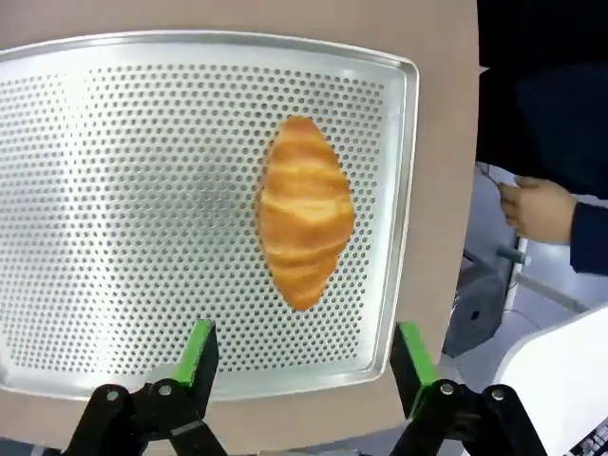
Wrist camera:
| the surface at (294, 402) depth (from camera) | 32 cm |
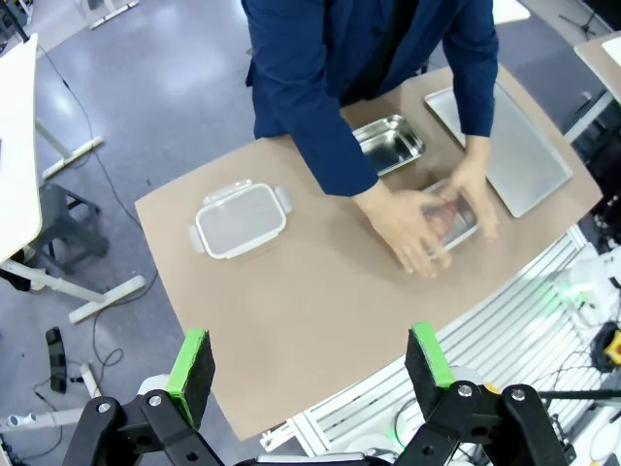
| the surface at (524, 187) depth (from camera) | 81 cm |
